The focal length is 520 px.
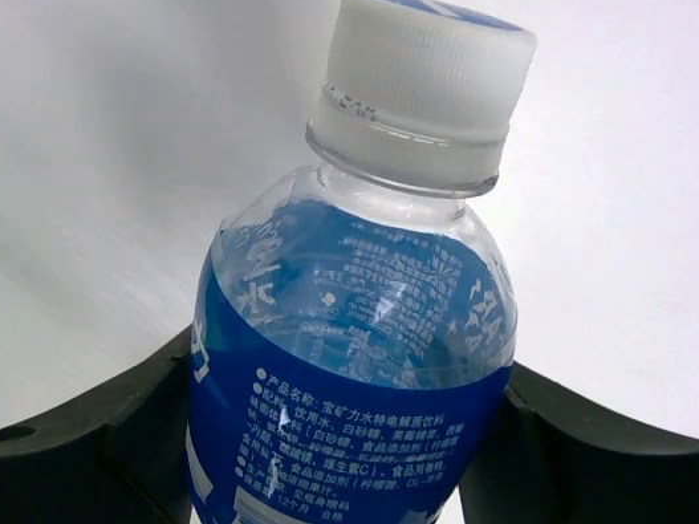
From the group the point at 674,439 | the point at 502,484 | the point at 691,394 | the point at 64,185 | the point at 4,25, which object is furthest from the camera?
the point at 691,394

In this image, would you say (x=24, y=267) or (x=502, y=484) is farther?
(x=24, y=267)

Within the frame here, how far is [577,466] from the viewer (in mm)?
63

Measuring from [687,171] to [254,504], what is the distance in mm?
260

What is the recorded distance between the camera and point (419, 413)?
8.3 cm

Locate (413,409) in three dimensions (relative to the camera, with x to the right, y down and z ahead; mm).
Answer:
(10, 23, 82)

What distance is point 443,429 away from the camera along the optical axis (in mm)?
86

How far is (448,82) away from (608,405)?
0.288 m

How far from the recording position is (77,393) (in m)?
0.258

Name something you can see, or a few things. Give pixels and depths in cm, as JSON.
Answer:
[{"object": "blue-labelled bottle", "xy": [354, 303], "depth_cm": 8.6}]

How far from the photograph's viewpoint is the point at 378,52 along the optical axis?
3.23 inches

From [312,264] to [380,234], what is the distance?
0.013 meters

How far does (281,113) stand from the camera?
0.719ft

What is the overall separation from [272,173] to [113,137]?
0.222 feet

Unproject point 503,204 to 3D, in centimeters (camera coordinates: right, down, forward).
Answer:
(7.3, -2.7, 24.9)

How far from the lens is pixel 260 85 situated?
0.701 feet

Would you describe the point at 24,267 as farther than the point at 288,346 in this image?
Yes

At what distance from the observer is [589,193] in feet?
0.829
